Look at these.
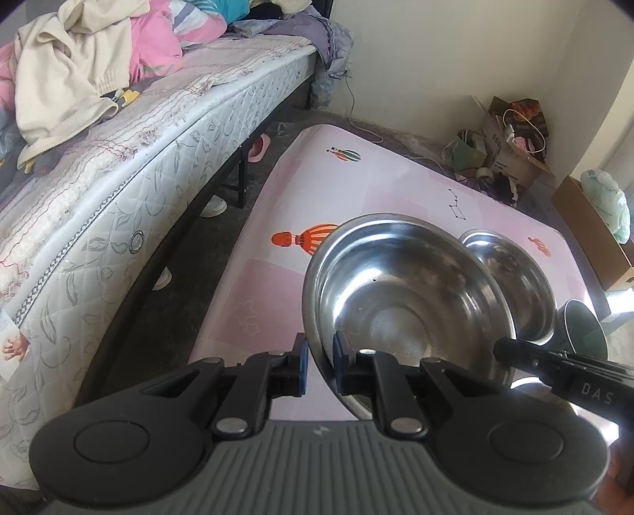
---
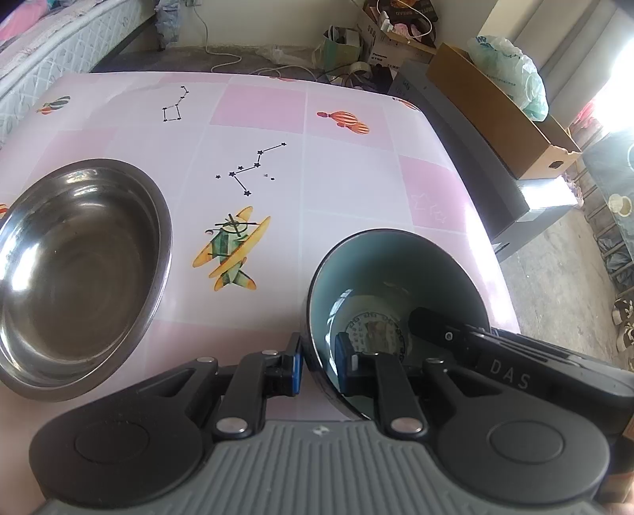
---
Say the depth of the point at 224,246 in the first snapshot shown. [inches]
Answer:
Approximately 35.5 inches
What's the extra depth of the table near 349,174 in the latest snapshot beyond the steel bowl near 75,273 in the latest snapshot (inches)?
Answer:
Approximately 4.1 inches
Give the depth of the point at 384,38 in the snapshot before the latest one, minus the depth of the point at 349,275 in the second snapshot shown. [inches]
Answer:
40.7 inches
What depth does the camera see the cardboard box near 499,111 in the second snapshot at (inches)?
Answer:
Approximately 18.9 inches
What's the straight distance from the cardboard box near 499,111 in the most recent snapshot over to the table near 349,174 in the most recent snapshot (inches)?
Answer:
Approximately 19.2 inches
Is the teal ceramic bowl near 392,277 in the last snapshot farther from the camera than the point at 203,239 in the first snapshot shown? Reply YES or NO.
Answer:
NO
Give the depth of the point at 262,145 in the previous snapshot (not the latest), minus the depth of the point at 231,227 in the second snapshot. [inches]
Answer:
39.5 inches
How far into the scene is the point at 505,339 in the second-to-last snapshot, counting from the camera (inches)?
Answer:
Approximately 7.1 inches
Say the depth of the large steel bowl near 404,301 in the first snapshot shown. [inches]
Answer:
Approximately 8.0 inches
